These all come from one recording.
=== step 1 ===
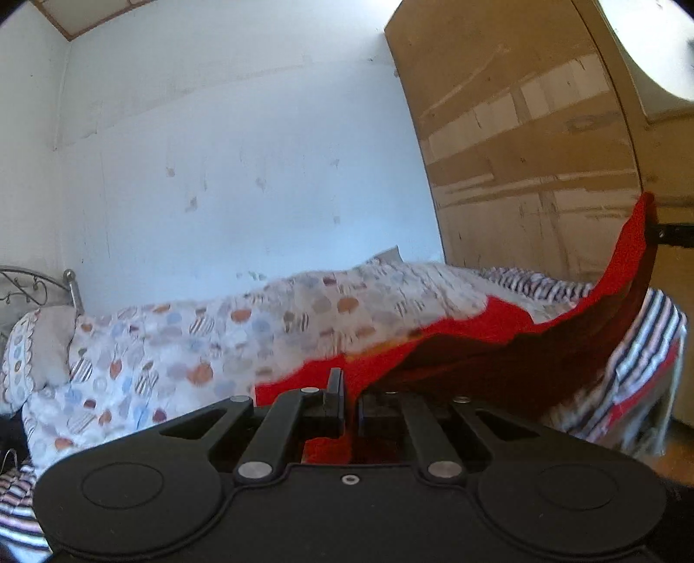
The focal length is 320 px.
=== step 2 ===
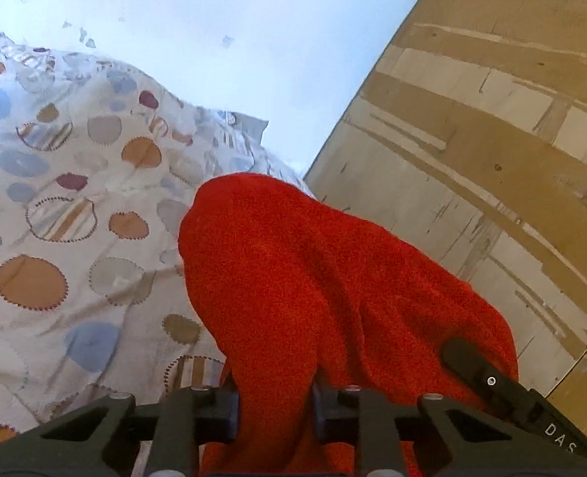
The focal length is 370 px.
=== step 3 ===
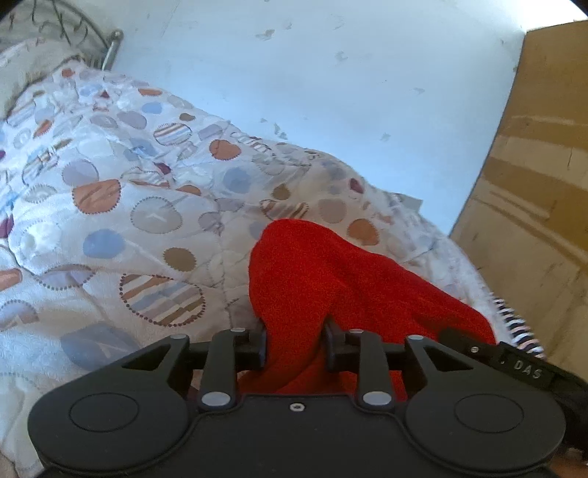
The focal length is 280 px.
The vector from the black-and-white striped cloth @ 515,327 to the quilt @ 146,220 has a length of 0.87 m.
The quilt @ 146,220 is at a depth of 0.30 m.
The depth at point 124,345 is 0.16 m.
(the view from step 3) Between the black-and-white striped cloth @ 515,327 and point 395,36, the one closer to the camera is the black-and-white striped cloth @ 515,327.
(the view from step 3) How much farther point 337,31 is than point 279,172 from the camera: 0.55 m.
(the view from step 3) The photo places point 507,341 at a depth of 0.43 m.
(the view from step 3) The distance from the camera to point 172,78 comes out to 1.17 m.
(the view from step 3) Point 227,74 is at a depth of 1.17 m.
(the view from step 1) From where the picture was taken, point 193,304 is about 0.96 m away.
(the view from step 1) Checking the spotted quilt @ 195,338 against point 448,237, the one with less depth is the spotted quilt @ 195,338.
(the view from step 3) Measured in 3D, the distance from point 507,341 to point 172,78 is 1.76 m.
